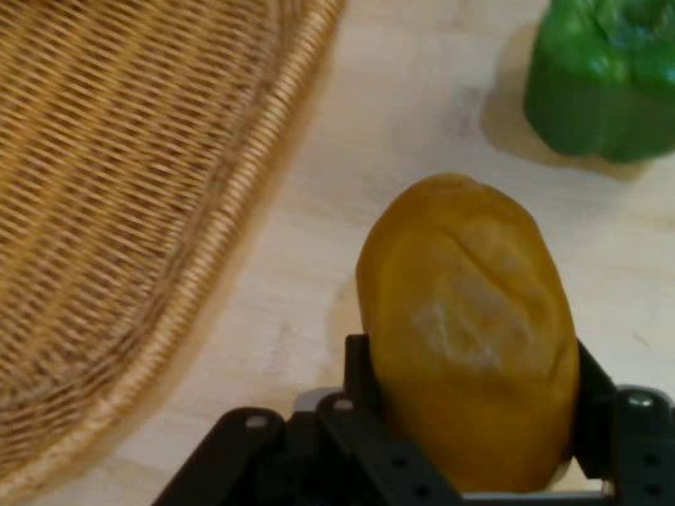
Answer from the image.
Give me the direct distance from the surface at (670, 469) to the yellow-brown oval potato @ (469, 328).
(A) 1.2 cm
(B) 2.5 cm
(C) 10.1 cm
(D) 5.0 cm
(D)
So how far away from us is the surface at (556, 63) in this picture?
(A) 55.4 cm
(B) 5.6 cm
(C) 25.7 cm
(D) 12.0 cm
(C)
Along the viewing direction, how far away is the yellow-brown oval potato @ (469, 328)?
(A) 5.4 cm
(B) 15.1 cm
(C) 9.0 cm
(D) 25.4 cm
(B)
From the camera, how far is the surface at (442, 47)?
(A) 33.1 cm
(B) 15.3 cm
(A)
For this image, determine the depth of the surface at (670, 469).
(A) 17.2 cm
(B) 10.8 cm
(B)
Could you estimate how far the surface at (304, 268) is from the camera?
(A) 8.5 cm
(B) 16.3 cm
(C) 31.5 cm
(C)
Let me know whether the surface at (446, 51) is farther from the camera than 50 cm.
(A) Yes
(B) No
(B)
Report the depth value at the surface at (241, 41).
(A) 24.2 cm
(B) 48.6 cm
(C) 68.9 cm
(D) 34.3 cm
(D)
